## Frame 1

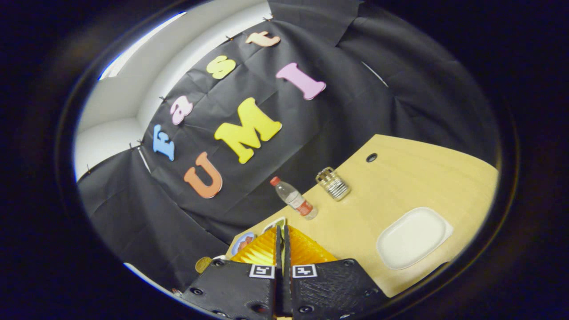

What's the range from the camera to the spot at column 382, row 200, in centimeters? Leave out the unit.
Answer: 33.0
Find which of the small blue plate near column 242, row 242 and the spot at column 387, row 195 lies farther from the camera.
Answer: small blue plate near column 242, row 242
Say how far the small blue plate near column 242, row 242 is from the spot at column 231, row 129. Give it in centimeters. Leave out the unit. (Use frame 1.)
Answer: 78.4
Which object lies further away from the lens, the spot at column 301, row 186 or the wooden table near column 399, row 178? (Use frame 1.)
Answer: spot at column 301, row 186
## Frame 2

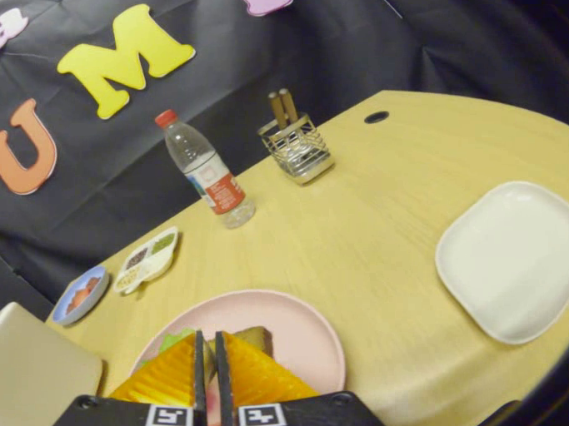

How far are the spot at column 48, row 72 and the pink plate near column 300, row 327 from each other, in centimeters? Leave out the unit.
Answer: 98.8
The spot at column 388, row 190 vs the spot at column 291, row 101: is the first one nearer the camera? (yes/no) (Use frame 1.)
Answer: Yes
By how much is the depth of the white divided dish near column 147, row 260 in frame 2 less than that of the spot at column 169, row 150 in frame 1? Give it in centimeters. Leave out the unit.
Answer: 35.6
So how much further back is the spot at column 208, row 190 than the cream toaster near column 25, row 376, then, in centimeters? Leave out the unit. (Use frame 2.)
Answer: 28.5
